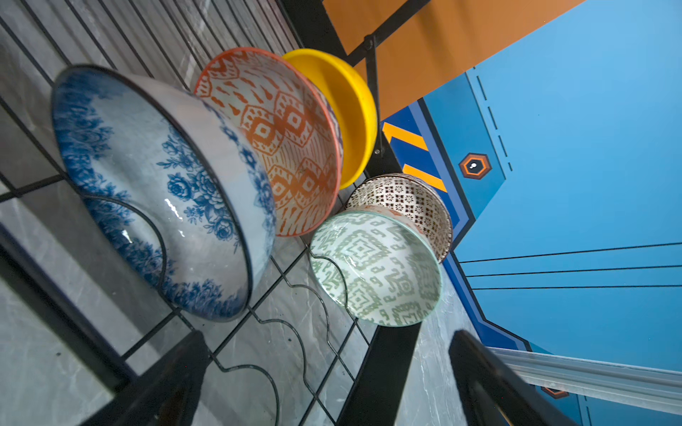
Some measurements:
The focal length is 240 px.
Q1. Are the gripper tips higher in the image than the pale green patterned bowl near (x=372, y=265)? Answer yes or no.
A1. no

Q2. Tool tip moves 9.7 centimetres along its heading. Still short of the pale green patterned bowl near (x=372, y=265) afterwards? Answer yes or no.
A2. yes

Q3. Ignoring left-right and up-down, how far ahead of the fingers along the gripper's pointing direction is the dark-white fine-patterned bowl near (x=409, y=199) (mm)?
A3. around 156 millimetres

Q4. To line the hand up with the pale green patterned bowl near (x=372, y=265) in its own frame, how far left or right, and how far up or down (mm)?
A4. right: 46 millimetres, then down: 85 millimetres

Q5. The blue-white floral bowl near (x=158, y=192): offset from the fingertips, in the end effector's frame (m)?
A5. left: 0.111 metres, then up: 0.025 metres, then forward: 0.082 metres

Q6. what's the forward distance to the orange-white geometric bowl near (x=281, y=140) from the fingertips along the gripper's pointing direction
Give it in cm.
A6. around 14.4 centimetres

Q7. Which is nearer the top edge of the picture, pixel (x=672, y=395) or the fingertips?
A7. the fingertips

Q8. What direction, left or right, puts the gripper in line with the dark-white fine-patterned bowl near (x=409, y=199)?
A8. right

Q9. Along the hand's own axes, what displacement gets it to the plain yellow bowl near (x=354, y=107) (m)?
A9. right: 0.019 metres, then up: 0.069 metres, then forward: 0.129 metres

